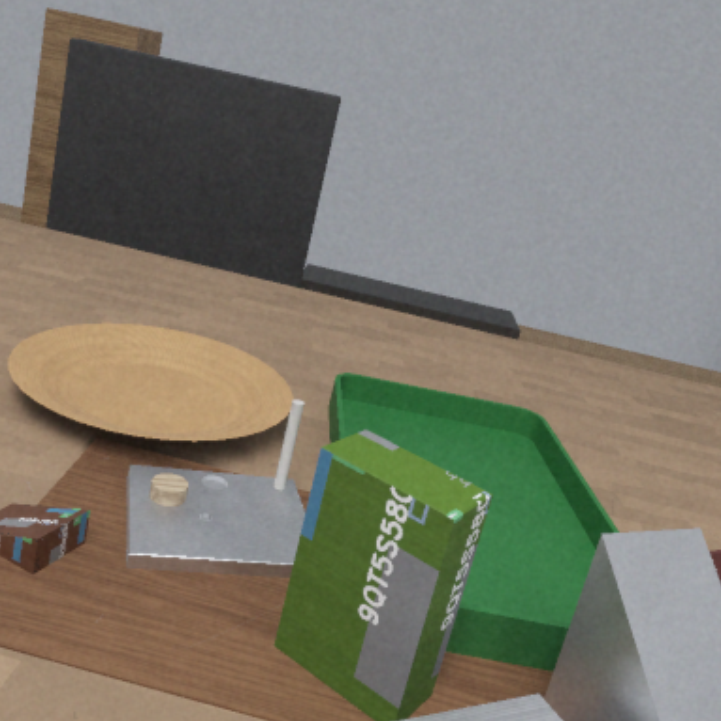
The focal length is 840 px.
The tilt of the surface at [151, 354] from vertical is 69 degrees.
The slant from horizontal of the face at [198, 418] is 1 degree.
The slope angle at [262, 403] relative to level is 25 degrees.
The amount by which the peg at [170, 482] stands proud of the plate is 10 mm.
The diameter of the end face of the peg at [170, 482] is 23 mm.
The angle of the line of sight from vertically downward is 71 degrees.
